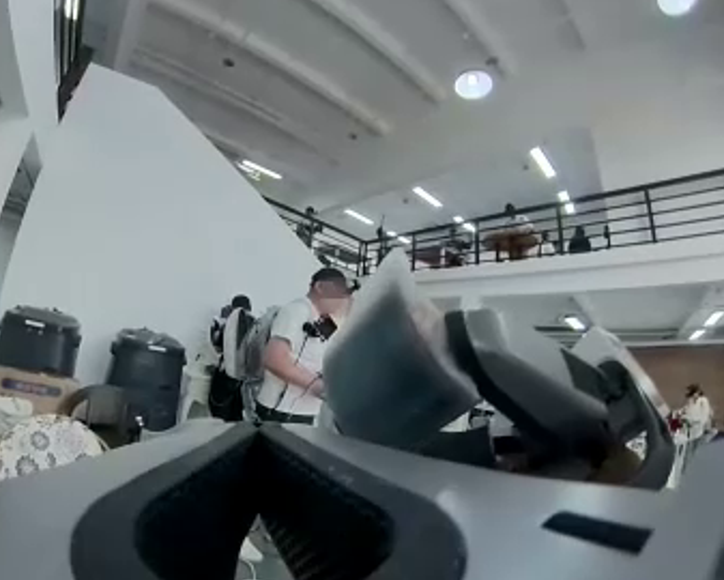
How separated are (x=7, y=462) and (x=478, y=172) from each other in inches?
324.59

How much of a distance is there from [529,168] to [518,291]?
3710 mm

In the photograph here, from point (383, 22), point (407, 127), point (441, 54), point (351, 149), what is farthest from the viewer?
point (351, 149)

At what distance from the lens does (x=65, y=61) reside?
1.66 m

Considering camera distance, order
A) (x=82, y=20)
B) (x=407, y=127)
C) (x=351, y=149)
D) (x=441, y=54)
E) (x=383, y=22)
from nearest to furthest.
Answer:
(x=82, y=20)
(x=383, y=22)
(x=441, y=54)
(x=407, y=127)
(x=351, y=149)

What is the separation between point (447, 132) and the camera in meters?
6.06

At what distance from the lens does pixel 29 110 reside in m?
1.11

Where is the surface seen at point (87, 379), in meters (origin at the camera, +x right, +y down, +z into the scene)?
(-2.252, 0.830, 2.053)

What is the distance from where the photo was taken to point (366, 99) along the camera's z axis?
6055 millimetres

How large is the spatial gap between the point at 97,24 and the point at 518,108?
673.3 cm

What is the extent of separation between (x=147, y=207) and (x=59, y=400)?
1.95m

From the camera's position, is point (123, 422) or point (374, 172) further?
point (374, 172)

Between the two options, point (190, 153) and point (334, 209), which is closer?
point (190, 153)

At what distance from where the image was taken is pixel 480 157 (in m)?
5.73

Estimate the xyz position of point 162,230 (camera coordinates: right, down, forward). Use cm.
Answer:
(-185.6, -56.5, 263.3)

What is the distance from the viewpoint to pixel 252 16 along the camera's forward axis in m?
4.01

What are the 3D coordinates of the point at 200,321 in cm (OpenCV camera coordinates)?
(-155.7, 33.1, 292.1)

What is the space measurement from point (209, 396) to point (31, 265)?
1933 millimetres

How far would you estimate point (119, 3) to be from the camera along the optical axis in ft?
7.55

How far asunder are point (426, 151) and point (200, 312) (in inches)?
212.63

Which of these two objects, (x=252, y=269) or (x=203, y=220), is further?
(x=252, y=269)

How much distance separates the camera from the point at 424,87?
5.55 m

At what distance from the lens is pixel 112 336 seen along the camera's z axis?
2.25 metres
